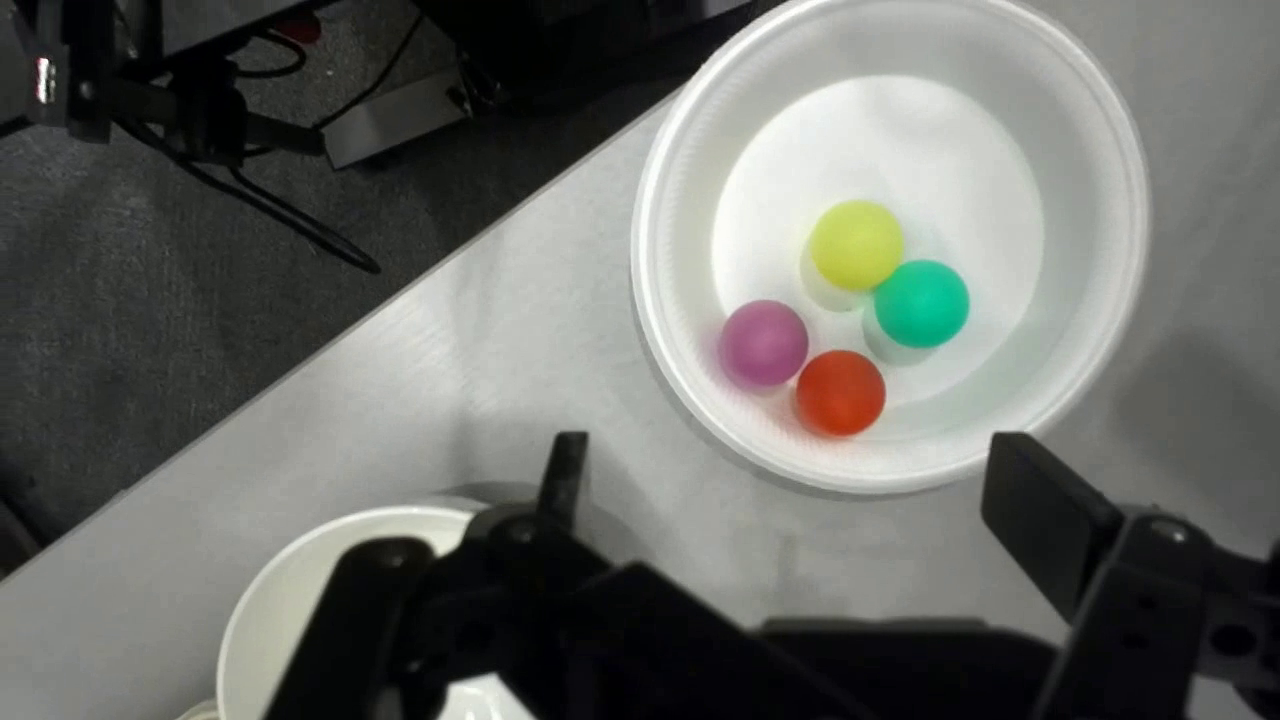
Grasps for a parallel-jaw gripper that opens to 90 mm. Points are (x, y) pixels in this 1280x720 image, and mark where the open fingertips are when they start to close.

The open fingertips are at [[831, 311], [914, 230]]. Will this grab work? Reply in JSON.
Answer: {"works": true}

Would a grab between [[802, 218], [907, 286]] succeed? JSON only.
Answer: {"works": false, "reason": "finger_hits_object"}

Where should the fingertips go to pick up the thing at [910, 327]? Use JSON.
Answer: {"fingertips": [[835, 318], [920, 225]]}

